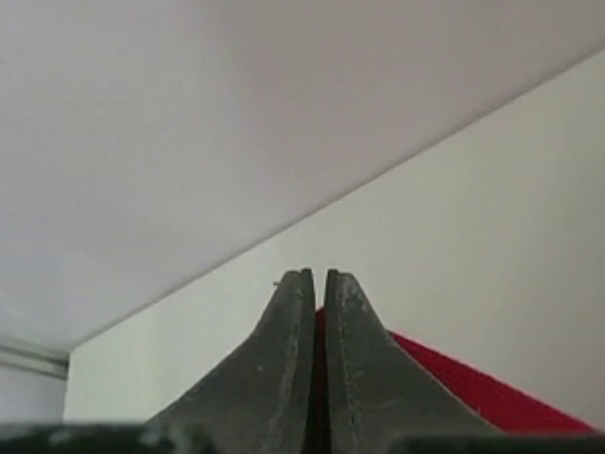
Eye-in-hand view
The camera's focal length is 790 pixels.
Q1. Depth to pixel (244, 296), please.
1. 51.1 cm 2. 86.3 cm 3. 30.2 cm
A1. 2.

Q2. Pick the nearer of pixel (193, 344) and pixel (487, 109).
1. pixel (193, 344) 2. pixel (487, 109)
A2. 2.

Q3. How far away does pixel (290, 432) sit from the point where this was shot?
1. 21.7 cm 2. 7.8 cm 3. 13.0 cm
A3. 2.

